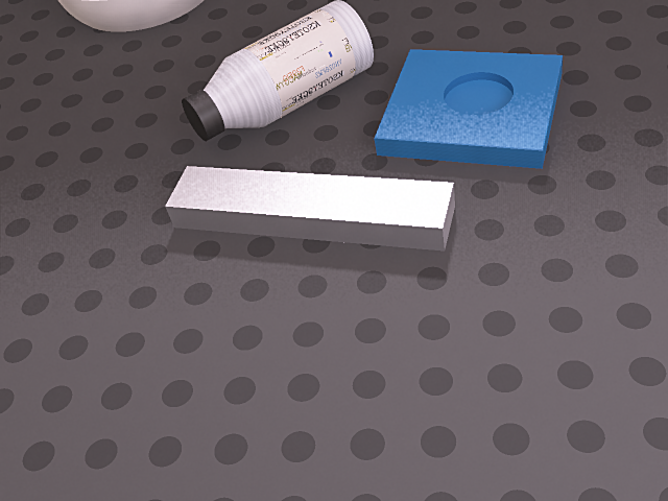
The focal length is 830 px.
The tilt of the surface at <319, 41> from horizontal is 40 degrees.
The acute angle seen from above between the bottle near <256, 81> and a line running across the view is 35 degrees.
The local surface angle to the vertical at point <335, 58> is 16 degrees.
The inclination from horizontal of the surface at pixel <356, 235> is 90 degrees.
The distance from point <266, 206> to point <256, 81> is 9.1 centimeters.
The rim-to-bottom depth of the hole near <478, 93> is 0.6 centimeters.
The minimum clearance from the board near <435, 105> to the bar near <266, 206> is 3.7 centimeters.
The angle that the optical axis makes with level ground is 46 degrees.
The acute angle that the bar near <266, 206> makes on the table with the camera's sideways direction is 15 degrees.
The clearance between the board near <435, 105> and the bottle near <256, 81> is 2.1 centimeters.
